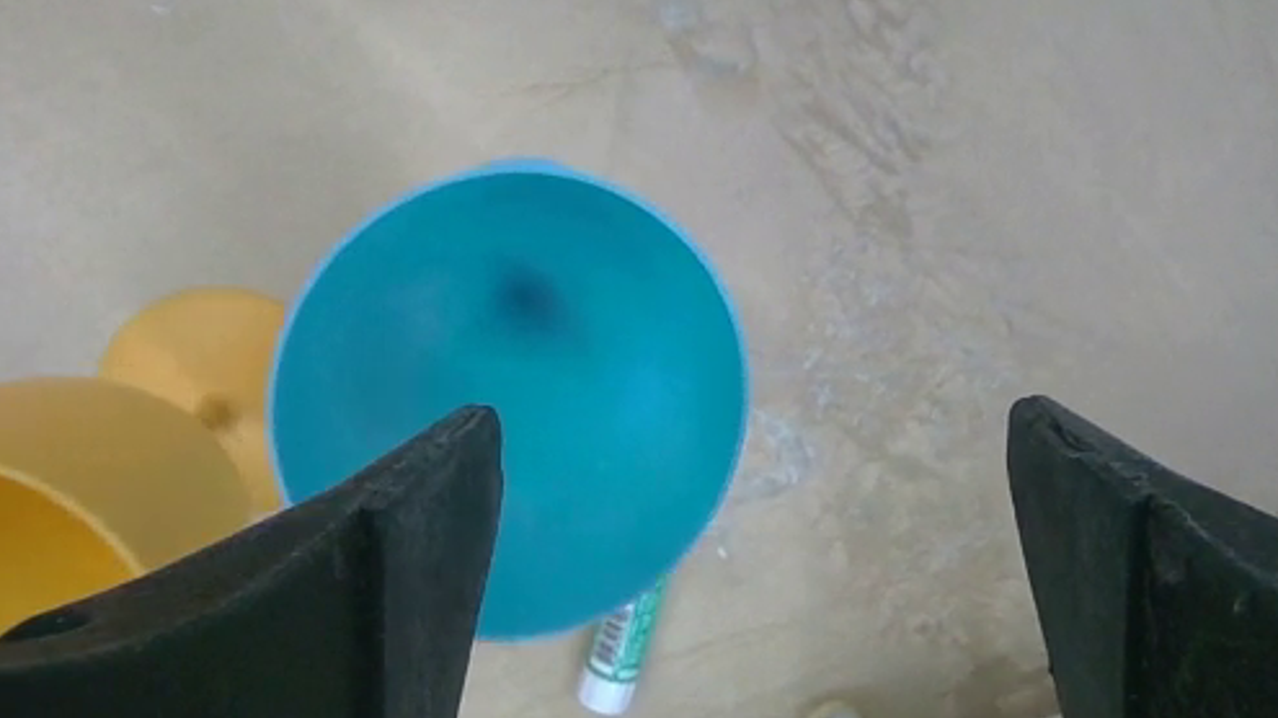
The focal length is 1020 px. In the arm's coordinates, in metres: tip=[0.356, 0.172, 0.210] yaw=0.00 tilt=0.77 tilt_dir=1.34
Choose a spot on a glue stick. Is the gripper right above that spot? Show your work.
Glue stick: at (620, 644)
Where the gripper would land: (693, 339)
Offset right in the picture ≈ -0.006 m
Offset up in the picture ≈ -0.129 m
Picture right, in the arm's axes = (cos(yaw), sin(yaw)) = (cos(0.00), sin(0.00)) = (1.000, 0.000)
Picture up, in the arm's axes = (-sin(yaw), cos(yaw)) = (0.000, 1.000)
Move = offset right * picture right + offset up * picture up = -0.006 * (1.000, 0.000) + (-0.129) * (0.000, 1.000) = (-0.006, -0.129) m
Target = tip + move = (0.356, 0.172) + (-0.006, -0.129) = (0.350, 0.043) m
Length of the move = sqrt((-0.006)^2 + (-0.129)^2) = 0.129 m
Lined up (within 0.02 m)? 0.129 >= 0.02, so no
